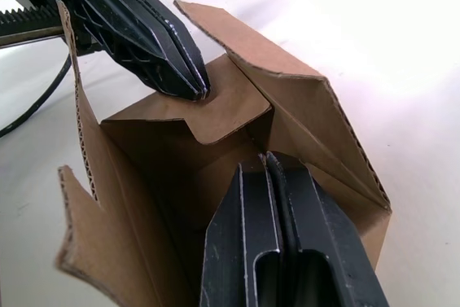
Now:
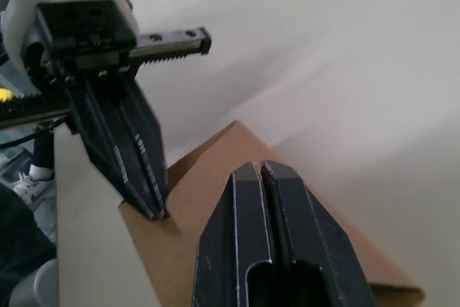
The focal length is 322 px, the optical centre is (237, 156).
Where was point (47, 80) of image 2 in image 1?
moved
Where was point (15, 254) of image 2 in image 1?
out of view
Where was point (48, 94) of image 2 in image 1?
moved
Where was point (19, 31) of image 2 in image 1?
out of view
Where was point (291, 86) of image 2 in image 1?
hidden
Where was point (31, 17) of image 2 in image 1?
out of view
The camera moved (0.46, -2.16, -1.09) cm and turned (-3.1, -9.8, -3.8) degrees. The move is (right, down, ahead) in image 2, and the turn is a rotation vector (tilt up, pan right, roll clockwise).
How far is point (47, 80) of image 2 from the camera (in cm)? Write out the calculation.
Same point in image 1: it moved, so can't triangulate
Depth by eye: about 15.0 cm
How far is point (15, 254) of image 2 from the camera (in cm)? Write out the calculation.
Same point in image 1: out of view, so can't triangulate
Depth by eye: about 75.7 cm
